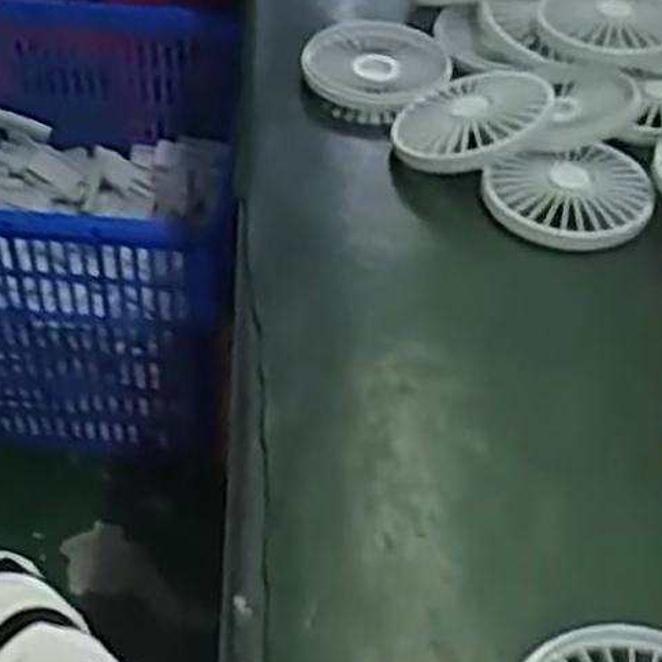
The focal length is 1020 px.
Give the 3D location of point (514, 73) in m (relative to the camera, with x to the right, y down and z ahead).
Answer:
(0.106, -0.150, 0.603)

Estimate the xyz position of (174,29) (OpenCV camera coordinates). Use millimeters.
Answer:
(-207, -397, 1346)

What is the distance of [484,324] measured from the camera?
0.494 m

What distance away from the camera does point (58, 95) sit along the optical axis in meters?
1.362

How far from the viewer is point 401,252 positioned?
525 mm

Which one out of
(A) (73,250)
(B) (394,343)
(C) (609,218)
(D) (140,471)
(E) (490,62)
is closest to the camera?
(B) (394,343)

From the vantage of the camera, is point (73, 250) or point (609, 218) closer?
point (609, 218)

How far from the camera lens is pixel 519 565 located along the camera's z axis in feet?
1.297

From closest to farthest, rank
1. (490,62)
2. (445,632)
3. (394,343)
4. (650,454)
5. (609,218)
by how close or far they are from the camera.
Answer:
1. (445,632)
2. (650,454)
3. (394,343)
4. (609,218)
5. (490,62)

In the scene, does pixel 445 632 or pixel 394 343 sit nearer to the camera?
pixel 445 632

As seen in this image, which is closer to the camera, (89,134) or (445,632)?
(445,632)

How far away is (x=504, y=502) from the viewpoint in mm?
415

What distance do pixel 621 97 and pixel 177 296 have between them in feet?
2.032

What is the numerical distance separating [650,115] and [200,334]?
2.079ft

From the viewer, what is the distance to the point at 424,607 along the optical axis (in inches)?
14.78

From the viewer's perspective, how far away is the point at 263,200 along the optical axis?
55.5 cm

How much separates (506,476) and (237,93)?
3.380 feet

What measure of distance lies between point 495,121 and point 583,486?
0.716 ft

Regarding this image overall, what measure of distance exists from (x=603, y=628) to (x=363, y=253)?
0.765 feet

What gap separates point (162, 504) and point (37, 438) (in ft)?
0.651

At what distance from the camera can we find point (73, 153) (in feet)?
4.536

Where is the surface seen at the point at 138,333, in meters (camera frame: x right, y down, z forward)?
(-0.218, 0.003, 1.141)

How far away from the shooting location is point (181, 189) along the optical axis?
1371 millimetres
